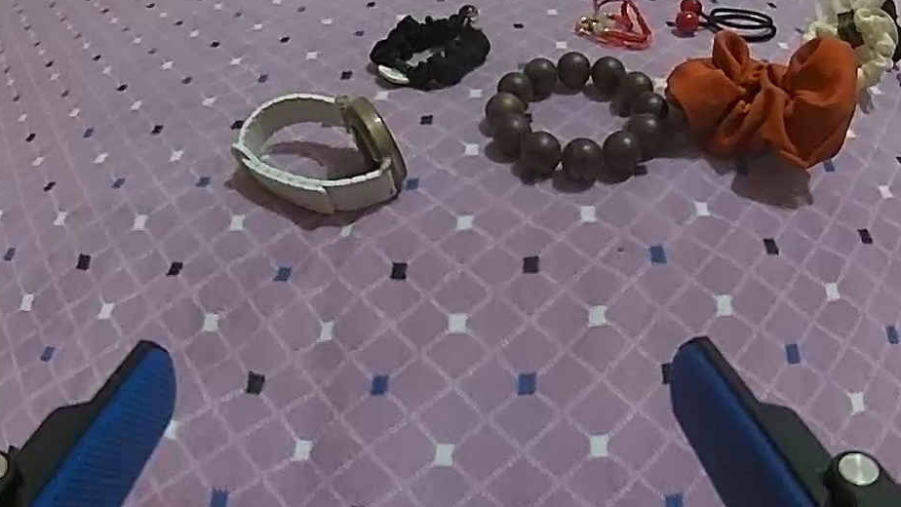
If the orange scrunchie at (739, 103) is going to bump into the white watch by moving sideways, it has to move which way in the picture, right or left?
Left.
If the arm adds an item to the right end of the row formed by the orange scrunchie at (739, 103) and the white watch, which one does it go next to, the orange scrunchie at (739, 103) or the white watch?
The orange scrunchie.
